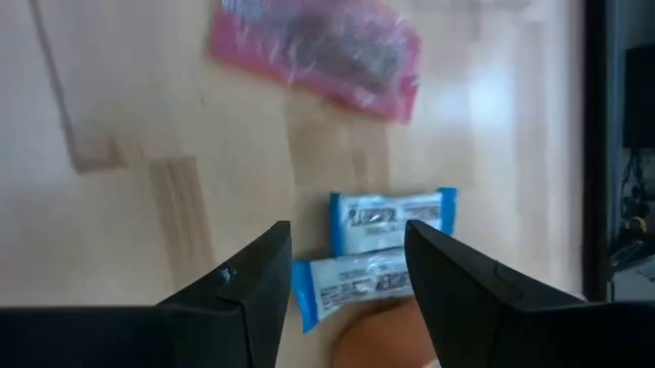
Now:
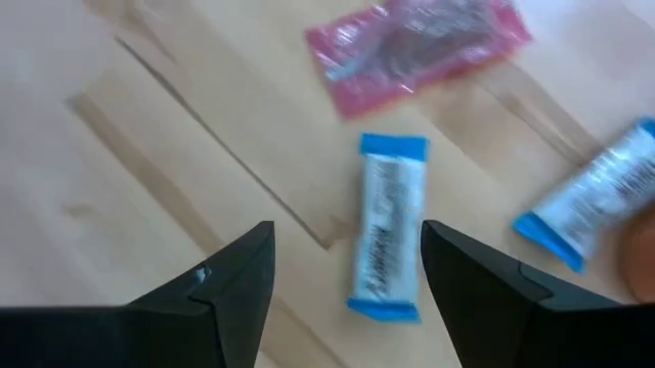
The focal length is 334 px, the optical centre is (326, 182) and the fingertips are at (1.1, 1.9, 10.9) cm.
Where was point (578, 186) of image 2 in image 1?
[358, 263]
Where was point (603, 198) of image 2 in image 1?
[363, 282]
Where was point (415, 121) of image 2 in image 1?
[272, 111]
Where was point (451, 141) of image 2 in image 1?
[289, 149]
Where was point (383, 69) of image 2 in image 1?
[282, 40]
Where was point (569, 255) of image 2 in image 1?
[310, 313]
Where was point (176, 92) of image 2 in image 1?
out of view
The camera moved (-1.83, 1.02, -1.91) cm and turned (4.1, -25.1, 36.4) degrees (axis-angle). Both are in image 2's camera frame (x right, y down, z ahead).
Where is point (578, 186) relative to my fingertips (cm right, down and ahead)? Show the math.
Match in image 1: (358, 263)
Lens distortion: small
Corrected for the turn = (358, 263) rotated by (-4.1, 25.1, -36.4) degrees = (578, 211)
Shift in y = 211 - 186 = 25 px
Pixels from centre = 211 - 182 = 29 px
Depth = (focal length * move down - pixels from centre * move ahead) / shift = (334 * 1.02 - 29 * (-1.91)) / 25 = (340.68 - (-55.39)) / 25 = 396.07 / 25 = 15.8 cm
Right of the camera ~ 12.1 cm
Down from the camera ~ 0.2 cm
Offset = (right, down, depth) - fingertips = (12.1, 0.2, 15.8) - (1.1, 1.9, 10.9) = (11.0, -1.7, 4.9) cm
Is that point where the fingertips would close? no
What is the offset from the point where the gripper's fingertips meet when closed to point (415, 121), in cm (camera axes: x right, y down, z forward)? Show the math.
Match in image 1: (272, 111)
Lens distortion: small
Corrected for the turn = (272, 111) rotated by (-4.1, 25.1, -36.4) degrees = (386, 134)
Shift in x = 386 - 415 = -29 px
Pixels from centre = 386 - 326 = 60 px
Depth = (focal length * move right - pixels from centre * move ahead) / shift = (334 * (-1.83) - 60 * (-1.91)) / (-29) = (-611.22 - (-114.6)) / (-29) = -496.62 / (-29) = 17.1 cm
Right of the camera = (x - centre x) * depth / focal length = (415 - 326) * 17.1 / 334 = 4.6 cm
Down from the camera = (y - centre y) * depth / focal length = (121 - 182) * 17.1 / 334 = -3.1 cm
Offset = (right, down, depth) - fingertips = (4.6, -3.1, 17.1) - (1.1, 1.9, 10.9) = (3.5, -5.0, 6.2) cm
Is that point where the fingertips would close? no
